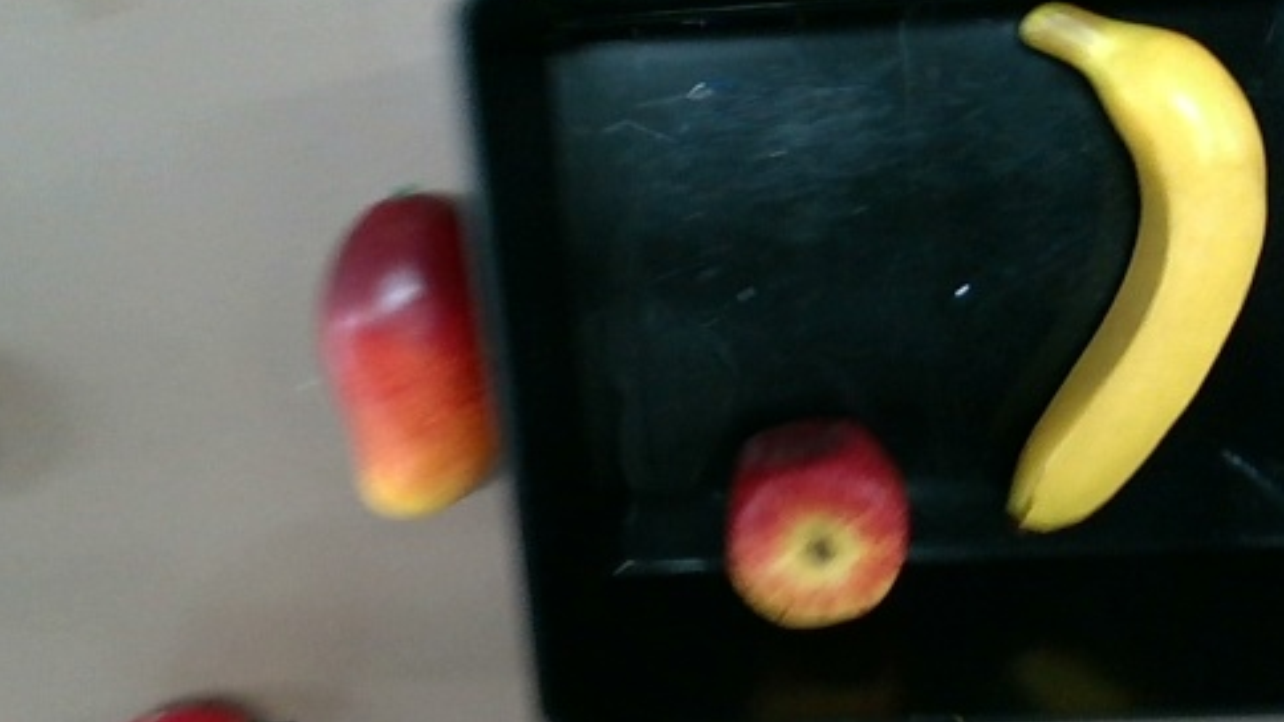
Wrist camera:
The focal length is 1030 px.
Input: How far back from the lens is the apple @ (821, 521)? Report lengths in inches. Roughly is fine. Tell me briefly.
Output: Roughly 14 inches from the viewpoint.
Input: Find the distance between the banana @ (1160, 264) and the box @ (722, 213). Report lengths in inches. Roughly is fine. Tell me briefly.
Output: About 6 inches.
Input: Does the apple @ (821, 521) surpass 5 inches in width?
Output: No.
